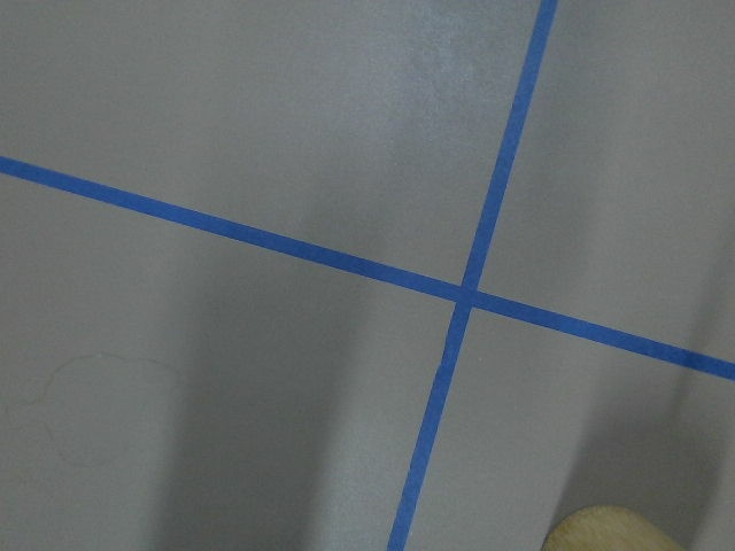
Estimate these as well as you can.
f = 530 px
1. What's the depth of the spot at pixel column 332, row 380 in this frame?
0.318 m
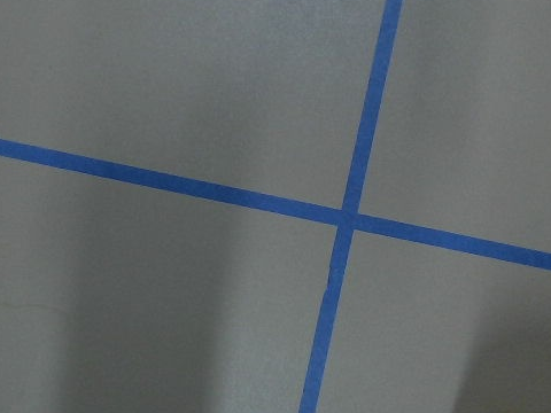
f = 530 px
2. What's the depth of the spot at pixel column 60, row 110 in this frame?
0.319 m
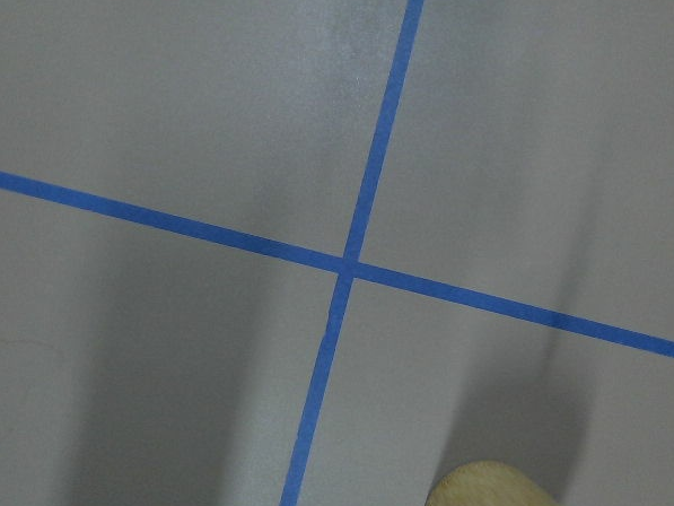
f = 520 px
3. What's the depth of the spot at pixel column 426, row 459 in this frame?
0.322 m
